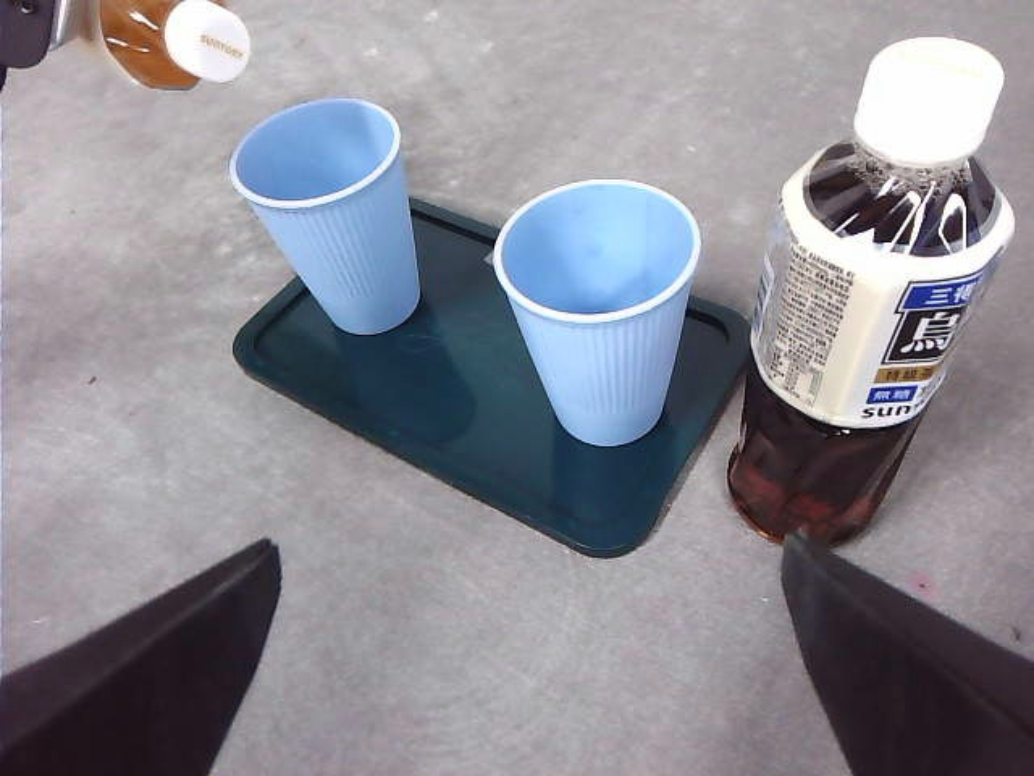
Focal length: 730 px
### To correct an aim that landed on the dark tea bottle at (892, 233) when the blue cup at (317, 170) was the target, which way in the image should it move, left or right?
left

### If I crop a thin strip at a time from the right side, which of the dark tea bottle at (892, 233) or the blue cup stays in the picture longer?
the blue cup

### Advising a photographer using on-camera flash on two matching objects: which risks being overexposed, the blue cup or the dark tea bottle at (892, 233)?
the dark tea bottle

